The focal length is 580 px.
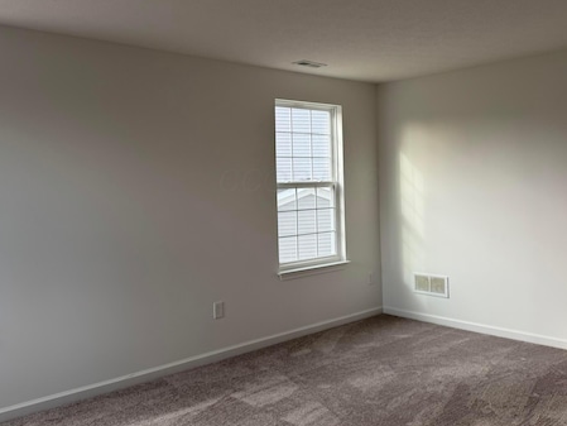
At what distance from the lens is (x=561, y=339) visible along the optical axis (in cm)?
442

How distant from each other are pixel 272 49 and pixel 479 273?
259cm

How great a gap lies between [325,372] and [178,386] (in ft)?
3.27

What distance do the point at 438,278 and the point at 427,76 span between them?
184 cm

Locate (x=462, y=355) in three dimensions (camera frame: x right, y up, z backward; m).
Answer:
(1.34, -1.06, -4.32)

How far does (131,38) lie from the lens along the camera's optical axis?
144 inches

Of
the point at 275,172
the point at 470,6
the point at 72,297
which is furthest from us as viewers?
the point at 275,172

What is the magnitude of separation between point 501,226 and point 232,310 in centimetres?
231

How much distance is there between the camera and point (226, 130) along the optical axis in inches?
175

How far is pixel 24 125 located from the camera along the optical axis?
11.2 feet

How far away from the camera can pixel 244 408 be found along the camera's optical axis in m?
3.47

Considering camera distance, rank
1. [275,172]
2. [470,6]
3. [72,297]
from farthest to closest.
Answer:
[275,172]
[72,297]
[470,6]

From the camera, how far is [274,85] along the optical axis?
4752mm

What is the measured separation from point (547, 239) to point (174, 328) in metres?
2.91

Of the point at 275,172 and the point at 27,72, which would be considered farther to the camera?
the point at 275,172

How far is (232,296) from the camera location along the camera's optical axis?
177 inches

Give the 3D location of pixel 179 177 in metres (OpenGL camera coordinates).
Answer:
(-0.75, 0.26, -4.16)

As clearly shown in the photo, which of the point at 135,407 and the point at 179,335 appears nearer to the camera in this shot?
the point at 135,407

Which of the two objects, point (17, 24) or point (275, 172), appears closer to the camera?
point (17, 24)

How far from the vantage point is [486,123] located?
477cm

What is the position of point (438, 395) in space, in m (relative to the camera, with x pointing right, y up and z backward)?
(0.95, -1.11, -3.57)

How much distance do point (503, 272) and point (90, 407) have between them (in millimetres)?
3288

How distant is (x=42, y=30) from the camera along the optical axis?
3444 millimetres
